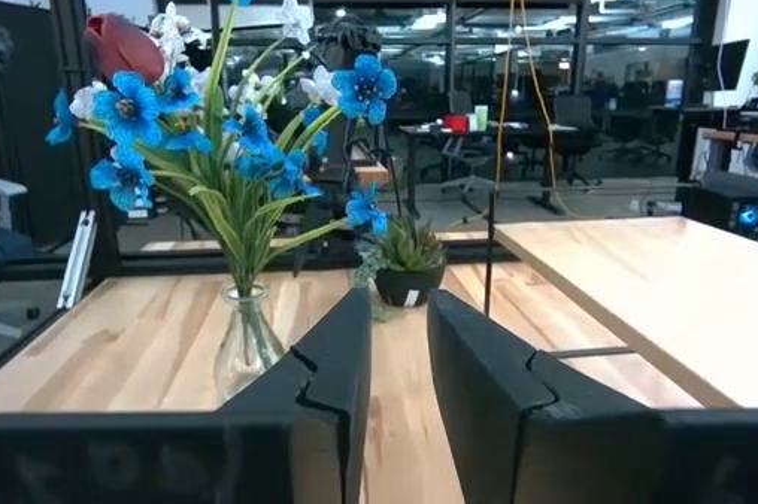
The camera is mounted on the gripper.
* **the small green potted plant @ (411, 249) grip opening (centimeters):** 8
